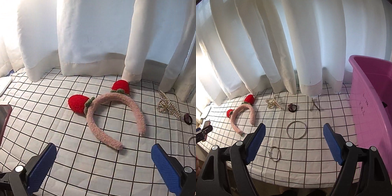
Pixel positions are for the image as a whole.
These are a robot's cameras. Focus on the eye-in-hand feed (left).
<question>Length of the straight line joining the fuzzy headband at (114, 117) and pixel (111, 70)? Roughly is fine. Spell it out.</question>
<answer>nineteen centimetres</answer>
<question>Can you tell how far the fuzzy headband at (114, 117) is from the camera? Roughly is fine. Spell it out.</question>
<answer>thirty-two centimetres</answer>
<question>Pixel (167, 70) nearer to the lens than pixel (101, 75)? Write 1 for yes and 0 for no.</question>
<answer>1</answer>
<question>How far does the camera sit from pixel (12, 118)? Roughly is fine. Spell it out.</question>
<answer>thirty-two centimetres</answer>
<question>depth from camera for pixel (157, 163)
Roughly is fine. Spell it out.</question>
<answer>nine centimetres</answer>
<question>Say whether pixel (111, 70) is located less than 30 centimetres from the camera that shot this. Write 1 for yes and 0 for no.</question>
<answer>0</answer>
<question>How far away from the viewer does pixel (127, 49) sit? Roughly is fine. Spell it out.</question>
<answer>thirty-one centimetres</answer>
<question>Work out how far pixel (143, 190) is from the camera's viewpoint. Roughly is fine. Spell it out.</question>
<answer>nineteen centimetres</answer>
